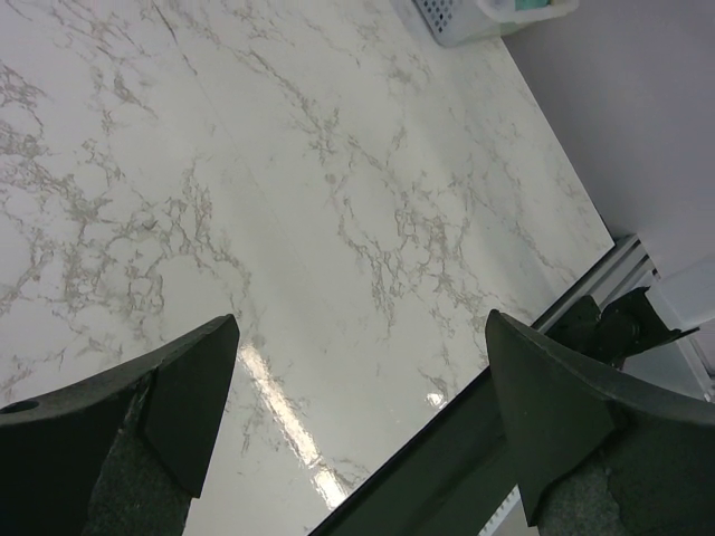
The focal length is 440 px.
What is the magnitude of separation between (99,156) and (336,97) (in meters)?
0.264

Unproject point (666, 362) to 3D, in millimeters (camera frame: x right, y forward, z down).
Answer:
(507, 727, 155)

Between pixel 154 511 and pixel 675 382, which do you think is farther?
pixel 675 382

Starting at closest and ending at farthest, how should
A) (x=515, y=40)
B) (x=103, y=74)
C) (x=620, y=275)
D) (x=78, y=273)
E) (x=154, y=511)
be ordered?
(x=154, y=511), (x=78, y=273), (x=103, y=74), (x=620, y=275), (x=515, y=40)

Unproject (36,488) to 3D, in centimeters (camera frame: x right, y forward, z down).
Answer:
(-4.7, 6.2, 3.1)

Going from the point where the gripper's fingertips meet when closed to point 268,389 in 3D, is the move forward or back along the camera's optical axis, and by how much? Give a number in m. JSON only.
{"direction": "forward", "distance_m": 0.246}

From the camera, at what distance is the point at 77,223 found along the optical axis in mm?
354

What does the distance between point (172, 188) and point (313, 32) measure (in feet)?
0.889

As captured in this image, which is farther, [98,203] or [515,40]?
[515,40]

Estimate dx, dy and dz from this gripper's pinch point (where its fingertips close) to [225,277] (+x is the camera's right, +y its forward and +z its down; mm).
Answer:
(-126, 252, -12)

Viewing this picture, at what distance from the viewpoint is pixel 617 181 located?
748mm

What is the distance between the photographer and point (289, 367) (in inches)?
16.11

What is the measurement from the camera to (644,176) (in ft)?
2.343

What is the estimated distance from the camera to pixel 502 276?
57.6 cm

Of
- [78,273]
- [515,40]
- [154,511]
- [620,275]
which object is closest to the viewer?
[154,511]

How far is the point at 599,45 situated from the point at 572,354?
750 mm

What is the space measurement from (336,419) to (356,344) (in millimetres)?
76

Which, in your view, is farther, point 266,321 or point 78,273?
point 266,321

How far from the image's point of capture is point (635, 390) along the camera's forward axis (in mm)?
84

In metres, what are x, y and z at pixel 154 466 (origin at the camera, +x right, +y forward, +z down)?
(-0.045, 0.093, 0.042)

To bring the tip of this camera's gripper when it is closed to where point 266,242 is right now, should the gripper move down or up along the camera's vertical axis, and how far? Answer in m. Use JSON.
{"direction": "up", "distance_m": 0.045}

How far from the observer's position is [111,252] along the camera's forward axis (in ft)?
1.183

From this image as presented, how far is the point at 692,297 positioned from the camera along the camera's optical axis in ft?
1.427

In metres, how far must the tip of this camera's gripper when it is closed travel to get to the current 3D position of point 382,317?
0.325

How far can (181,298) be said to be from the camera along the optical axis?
378mm

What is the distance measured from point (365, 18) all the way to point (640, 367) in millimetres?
674

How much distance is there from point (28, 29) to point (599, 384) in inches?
19.56
